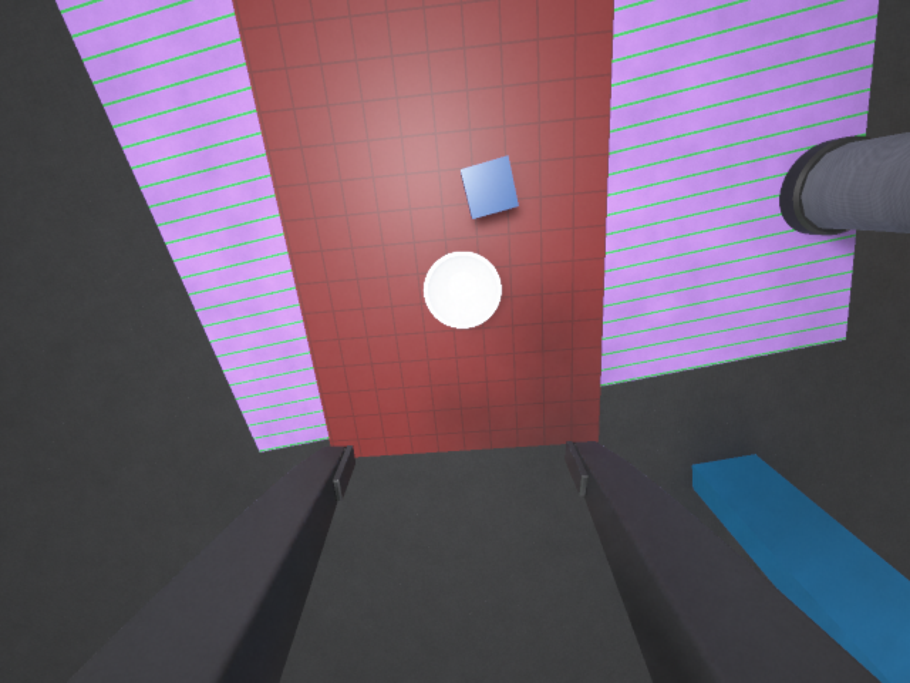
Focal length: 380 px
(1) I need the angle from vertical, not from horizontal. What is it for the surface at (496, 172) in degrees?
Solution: 90
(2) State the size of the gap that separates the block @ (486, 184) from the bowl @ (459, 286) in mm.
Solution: 32
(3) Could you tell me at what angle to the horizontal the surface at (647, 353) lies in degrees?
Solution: 0
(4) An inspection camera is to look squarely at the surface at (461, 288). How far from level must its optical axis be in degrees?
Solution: 90
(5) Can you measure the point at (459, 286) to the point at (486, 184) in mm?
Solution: 113
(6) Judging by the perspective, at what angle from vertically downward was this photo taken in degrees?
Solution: 19
